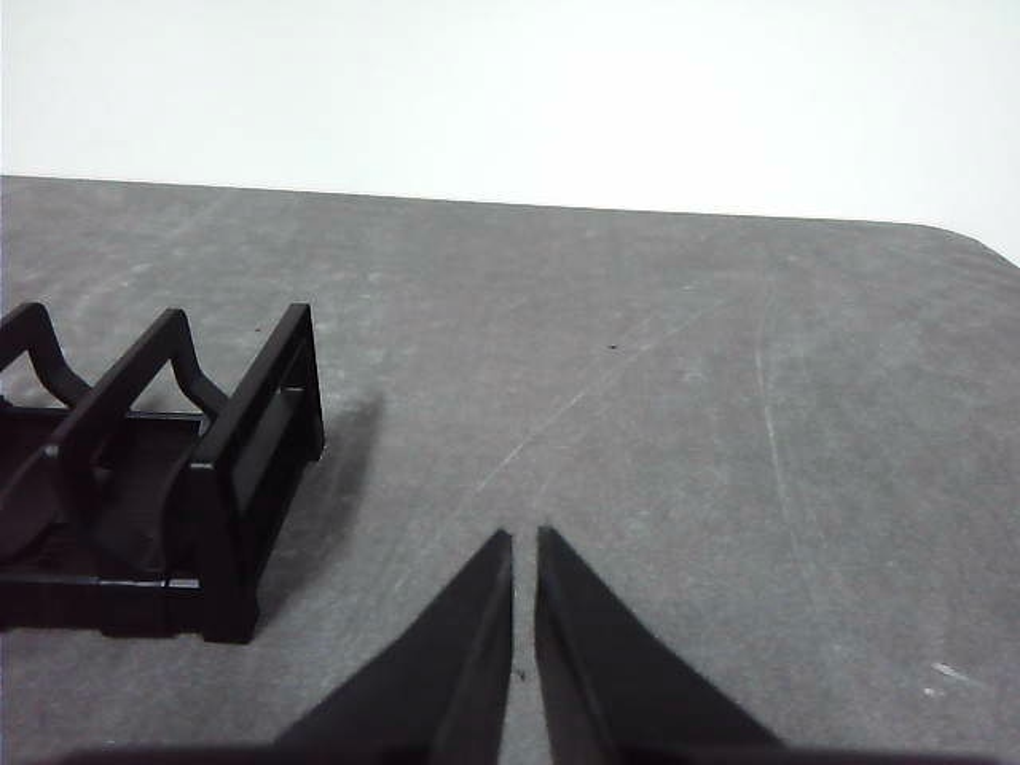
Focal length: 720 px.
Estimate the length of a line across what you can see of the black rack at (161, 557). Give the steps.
Real size ≈ 12.5 cm
Edge pixels: (160, 634), (162, 315)
Size in pixels = √((162 − 160)² + (634 − 315)²) = 319 px
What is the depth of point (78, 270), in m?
0.52
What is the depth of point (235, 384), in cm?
40.0
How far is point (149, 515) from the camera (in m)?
0.30
